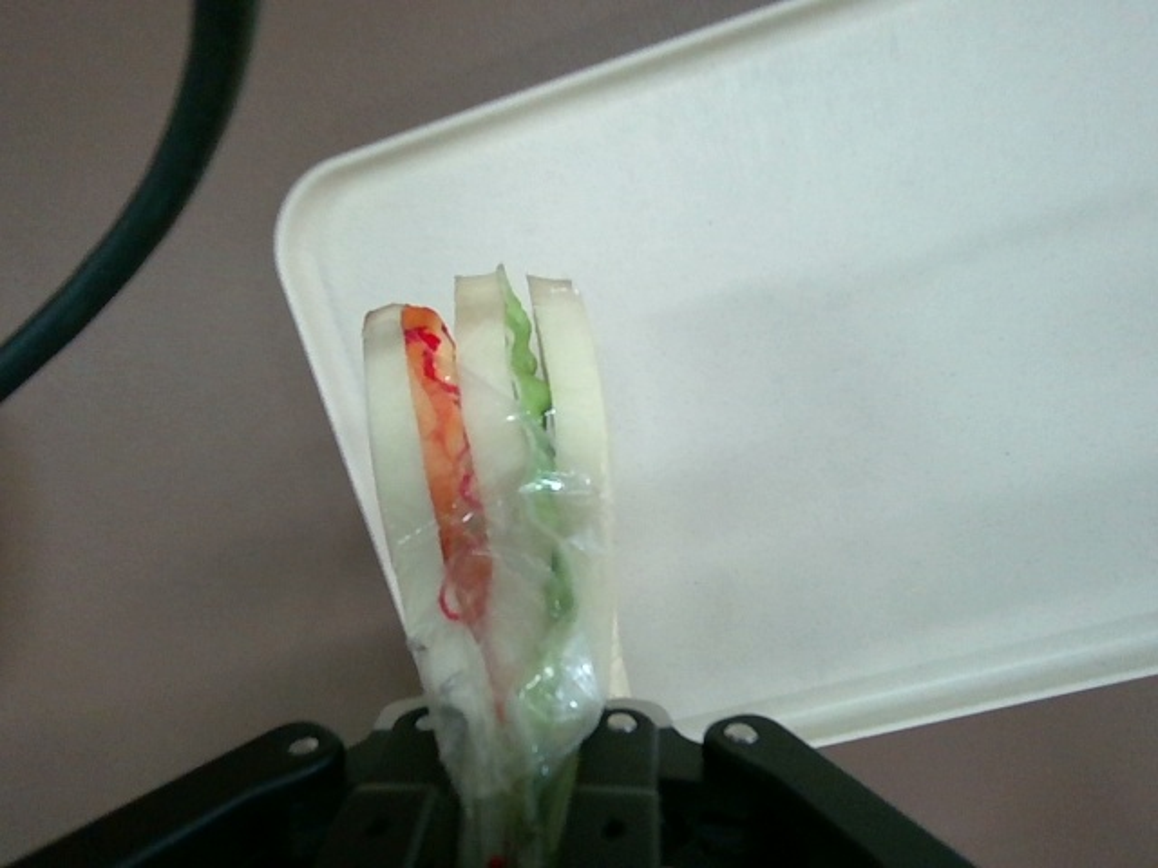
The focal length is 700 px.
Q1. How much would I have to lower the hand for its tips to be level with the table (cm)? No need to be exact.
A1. 12 centimetres

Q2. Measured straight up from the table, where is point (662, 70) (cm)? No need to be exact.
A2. 0 centimetres

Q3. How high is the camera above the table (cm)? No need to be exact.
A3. 27 centimetres

